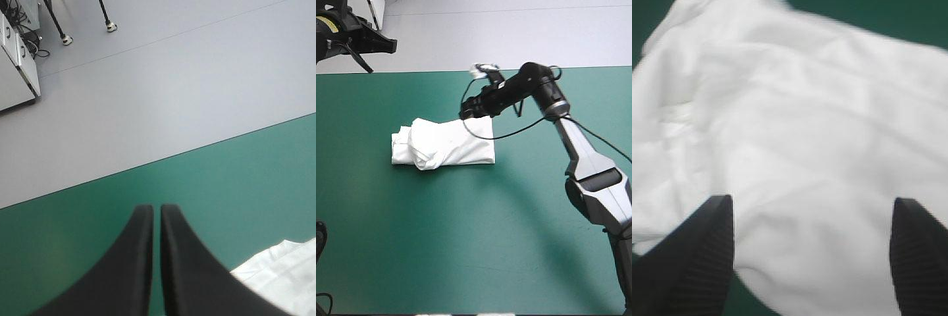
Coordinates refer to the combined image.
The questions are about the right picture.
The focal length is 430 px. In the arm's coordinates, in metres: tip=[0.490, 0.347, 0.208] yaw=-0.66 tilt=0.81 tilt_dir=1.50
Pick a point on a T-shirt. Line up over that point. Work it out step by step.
T-shirt: at (825, 152)
Spot straight below the gripper: (921, 235)
Offset right in the picture ≈ -0.053 m
Offset up in the picture ≈ 0.047 m
Picture right, in the arm's axes = (cos(yaw), sin(yaw)) = (cos(-0.66), sin(-0.66)) = (0.790, -0.613)
Picture up, in the arm's axes = (-sin(yaw), cos(yaw)) = (0.613, 0.790)
Move = offset right × picture right + offset up × picture up = -0.053 × (0.790, -0.613) + 0.047 × (0.613, 0.790) = (-0.013, 0.070) m
Target = tip + move = (0.490, 0.347) + (-0.013, 0.070) = (0.477, 0.417) m
Distance to move = √((-0.013)² + 0.070²) = 0.071 m
Lined up before the move (within 0.02 m)? 0.071 ≥ 0.02, so no
